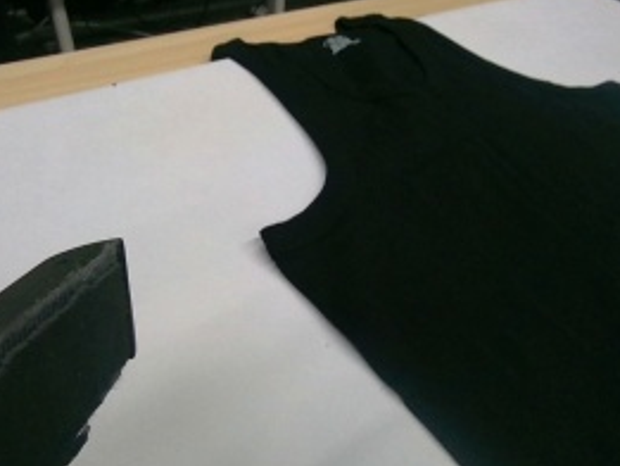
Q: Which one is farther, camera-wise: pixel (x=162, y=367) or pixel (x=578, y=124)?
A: Pixel (x=578, y=124).
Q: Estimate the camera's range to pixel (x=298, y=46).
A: 439 mm.
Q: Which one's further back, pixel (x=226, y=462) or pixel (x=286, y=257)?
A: Pixel (x=286, y=257).
